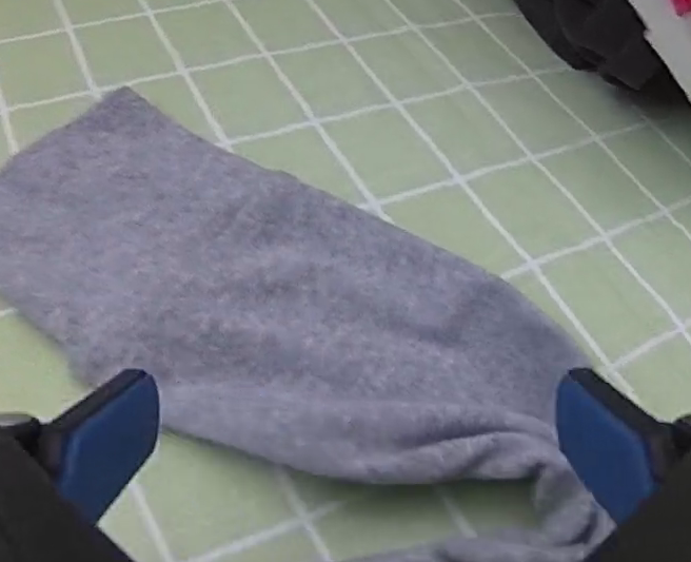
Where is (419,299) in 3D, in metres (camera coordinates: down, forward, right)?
(0.006, 0.245, 0.023)

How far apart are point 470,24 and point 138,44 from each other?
16.1 centimetres

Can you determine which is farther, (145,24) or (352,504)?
(145,24)

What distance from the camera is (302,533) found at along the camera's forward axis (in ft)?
0.664

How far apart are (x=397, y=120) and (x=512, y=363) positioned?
12.0cm

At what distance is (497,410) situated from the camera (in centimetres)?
22.2

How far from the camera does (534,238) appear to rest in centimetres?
28.3

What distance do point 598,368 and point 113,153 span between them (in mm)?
182

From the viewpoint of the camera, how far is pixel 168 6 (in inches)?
13.33

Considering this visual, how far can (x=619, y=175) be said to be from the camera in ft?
1.031

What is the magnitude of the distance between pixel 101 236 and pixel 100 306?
0.094ft

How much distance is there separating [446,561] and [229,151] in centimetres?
16.7

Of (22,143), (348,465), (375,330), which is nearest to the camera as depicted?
(348,465)

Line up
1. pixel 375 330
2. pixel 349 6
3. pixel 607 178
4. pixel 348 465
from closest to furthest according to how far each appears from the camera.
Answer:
pixel 348 465 < pixel 375 330 < pixel 607 178 < pixel 349 6

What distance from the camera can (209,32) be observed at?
330mm

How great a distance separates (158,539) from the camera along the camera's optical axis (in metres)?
0.194

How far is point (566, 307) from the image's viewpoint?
0.871 ft

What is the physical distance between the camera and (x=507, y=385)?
0.235 metres

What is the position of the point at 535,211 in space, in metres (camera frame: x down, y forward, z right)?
(-0.026, 0.292, 0.072)

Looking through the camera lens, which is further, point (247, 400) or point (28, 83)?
point (28, 83)

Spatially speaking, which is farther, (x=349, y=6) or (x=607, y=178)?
(x=349, y=6)

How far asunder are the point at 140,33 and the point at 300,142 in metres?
0.096

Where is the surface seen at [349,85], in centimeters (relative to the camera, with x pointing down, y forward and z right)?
(-8.1, 32.1, 0.1)
